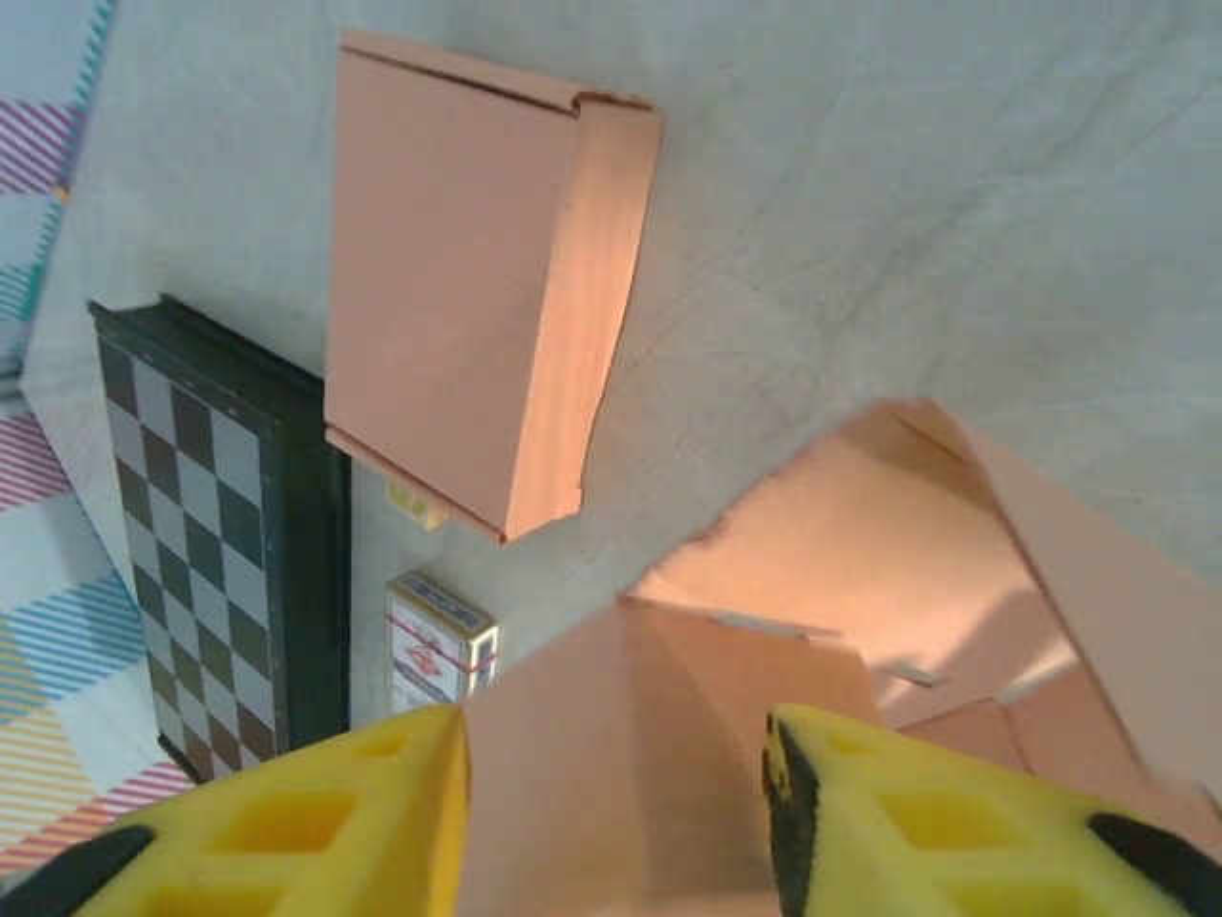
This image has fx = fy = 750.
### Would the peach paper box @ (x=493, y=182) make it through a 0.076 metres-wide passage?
no

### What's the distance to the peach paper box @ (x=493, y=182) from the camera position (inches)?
about 8.8 inches

